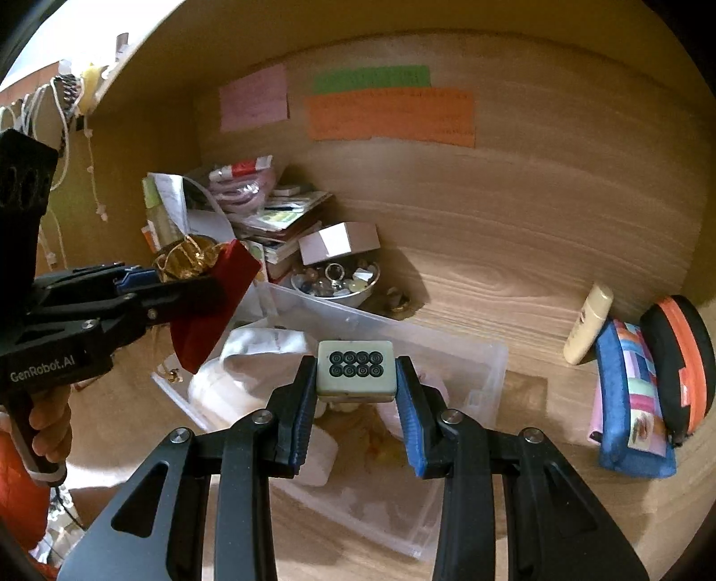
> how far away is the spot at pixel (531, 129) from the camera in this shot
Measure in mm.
Roughly 192 mm from the viewpoint.
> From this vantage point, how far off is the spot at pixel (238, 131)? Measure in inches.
13.9 in, roughly.
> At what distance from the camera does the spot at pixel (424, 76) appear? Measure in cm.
The depth is 21.1 cm.
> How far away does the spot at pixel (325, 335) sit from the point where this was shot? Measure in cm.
Approximately 29.0 cm.
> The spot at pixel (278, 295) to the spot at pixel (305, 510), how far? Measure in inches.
The distance is about 8.5 in.
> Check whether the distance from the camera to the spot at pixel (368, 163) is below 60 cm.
Yes.
